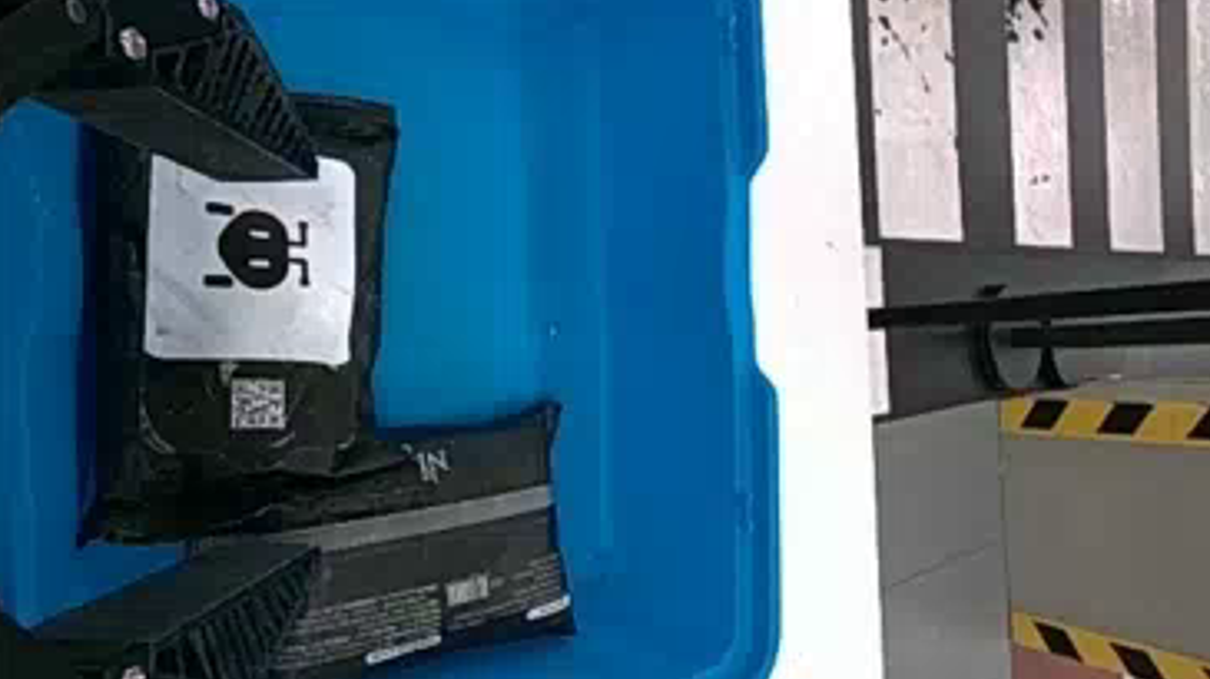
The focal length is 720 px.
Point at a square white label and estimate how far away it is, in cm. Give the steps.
Pixel: (250, 253)
Edges: (147, 256), (352, 264)
Size in pixels = sqrt((352 - 147)**2 + (264 - 256)**2) = 205 px
Actual size ~ 5.6 cm
Depth = focal length * actual size / size in pixels = 720 * 5.6 / 205 = 19.7 cm
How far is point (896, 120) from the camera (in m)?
1.778
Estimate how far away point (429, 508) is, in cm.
24.1
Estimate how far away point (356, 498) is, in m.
0.227
